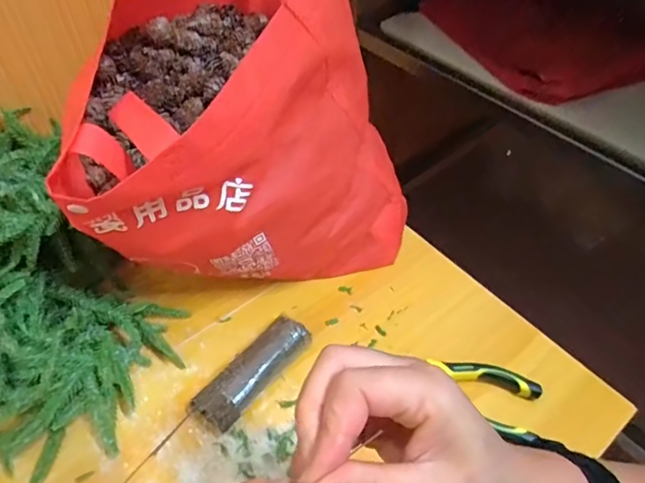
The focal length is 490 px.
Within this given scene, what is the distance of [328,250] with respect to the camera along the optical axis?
1.528ft

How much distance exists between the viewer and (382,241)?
51.5 cm

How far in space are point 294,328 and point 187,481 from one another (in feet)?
0.470

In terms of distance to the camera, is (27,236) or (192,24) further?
(192,24)

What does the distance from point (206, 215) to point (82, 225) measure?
0.083 meters

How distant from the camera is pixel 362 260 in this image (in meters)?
0.509

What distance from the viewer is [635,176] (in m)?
0.550

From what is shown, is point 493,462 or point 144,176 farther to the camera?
point 144,176

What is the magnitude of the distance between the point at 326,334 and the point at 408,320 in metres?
0.081

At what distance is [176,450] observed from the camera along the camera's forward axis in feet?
1.280

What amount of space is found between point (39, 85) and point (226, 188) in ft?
1.090

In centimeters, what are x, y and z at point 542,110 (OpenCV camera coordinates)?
(27.4, -16.3, 61.4)

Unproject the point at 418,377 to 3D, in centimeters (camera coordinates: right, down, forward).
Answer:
(3.9, 5.6, 20.3)

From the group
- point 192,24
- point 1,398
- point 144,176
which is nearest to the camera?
point 144,176

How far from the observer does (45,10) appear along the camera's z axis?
50.7cm

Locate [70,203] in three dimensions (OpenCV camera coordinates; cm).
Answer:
(-14.7, -2.2, 28.9)

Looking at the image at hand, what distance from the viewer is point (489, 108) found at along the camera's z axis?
2.239 feet

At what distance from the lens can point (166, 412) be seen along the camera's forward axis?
0.412 m

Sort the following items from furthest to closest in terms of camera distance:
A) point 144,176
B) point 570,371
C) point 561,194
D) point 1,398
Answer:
point 561,194 > point 570,371 > point 1,398 > point 144,176

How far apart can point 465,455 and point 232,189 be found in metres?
0.236

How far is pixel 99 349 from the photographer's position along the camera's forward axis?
1.306 ft

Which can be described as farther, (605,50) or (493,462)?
(605,50)

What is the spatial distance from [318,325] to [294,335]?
46 millimetres
